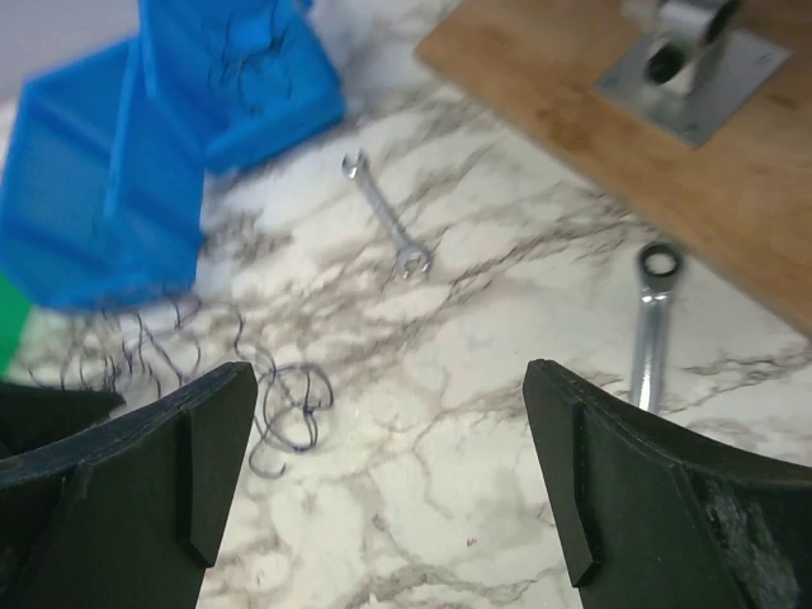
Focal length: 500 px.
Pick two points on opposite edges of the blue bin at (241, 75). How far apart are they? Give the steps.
True span ≈ 16.4 cm
Edges: (148, 89), (334, 70)
Span in pixels = √((334 − 148)² + (89 − 70)²) = 187 px
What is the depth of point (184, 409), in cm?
10.3
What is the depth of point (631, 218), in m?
0.378
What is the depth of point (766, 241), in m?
0.331
